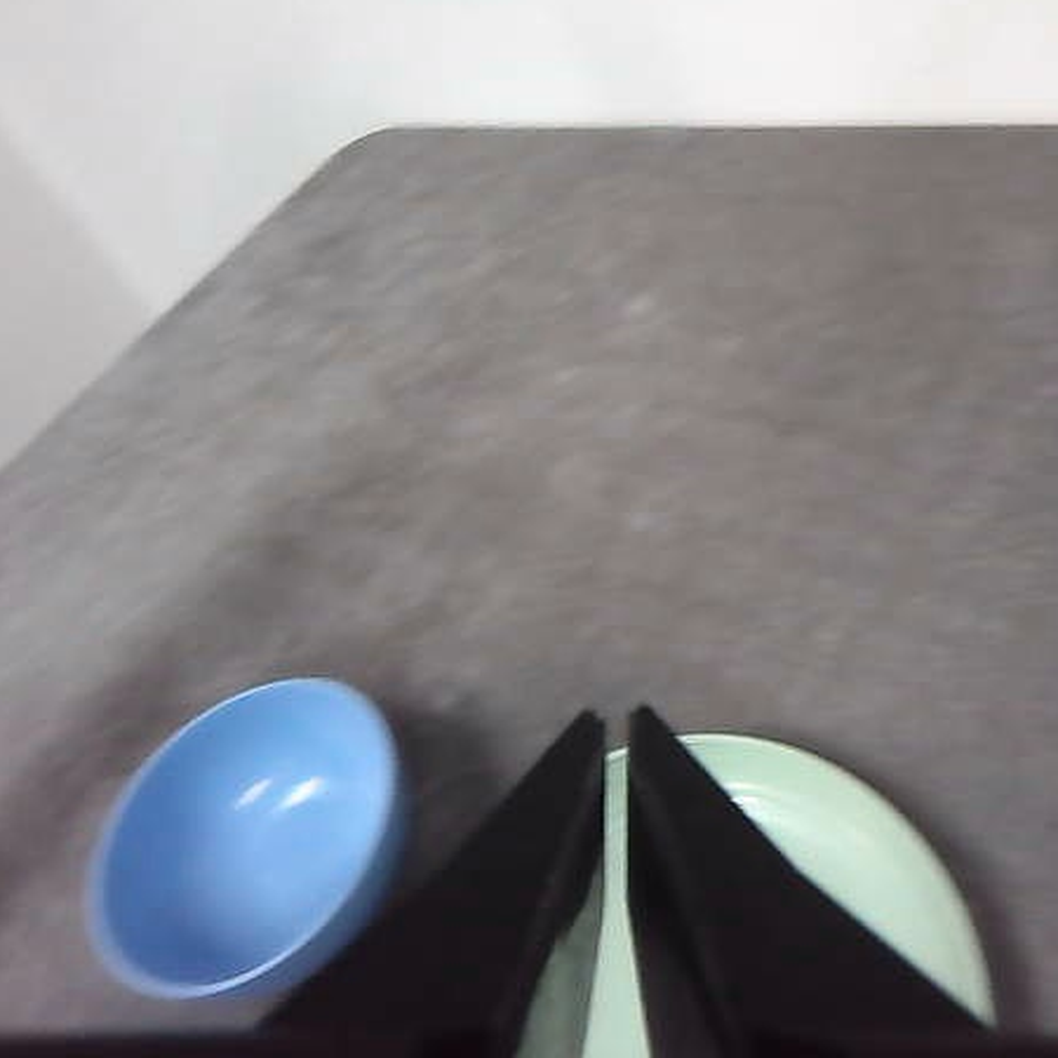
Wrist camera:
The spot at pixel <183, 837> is 2.6 cm above the table.
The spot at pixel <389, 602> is 0.0 cm above the table.
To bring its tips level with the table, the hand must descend 28.8 cm.
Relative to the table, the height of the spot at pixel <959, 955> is 2.4 cm.
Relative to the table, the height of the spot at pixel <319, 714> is 3.7 cm.
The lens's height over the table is 39.2 cm.
